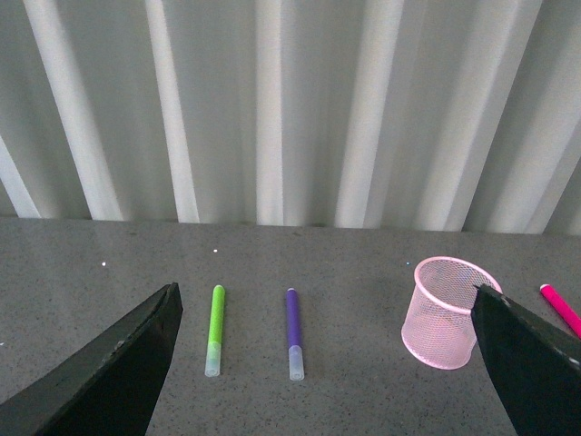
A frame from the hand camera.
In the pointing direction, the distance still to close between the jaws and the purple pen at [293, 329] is 24 cm.
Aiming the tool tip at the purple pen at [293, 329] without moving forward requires 0 cm left and 26 cm down.
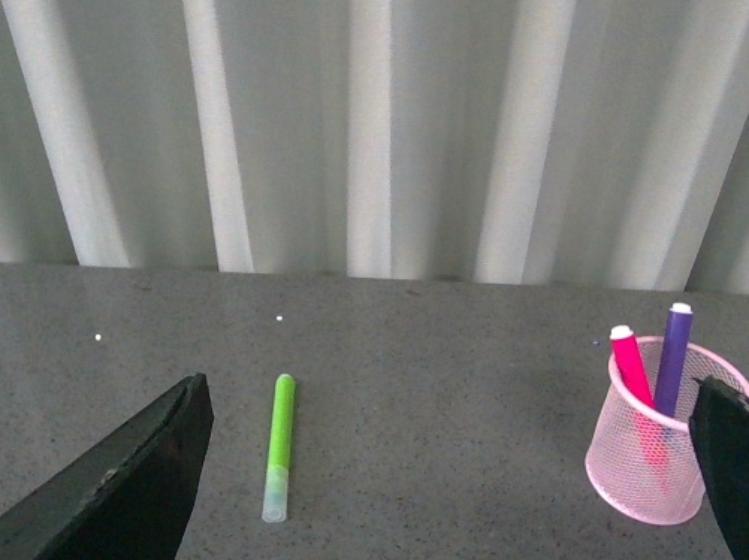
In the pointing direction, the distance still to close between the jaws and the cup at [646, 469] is 19 cm.
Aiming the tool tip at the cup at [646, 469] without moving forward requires 16 cm right and 23 cm down.
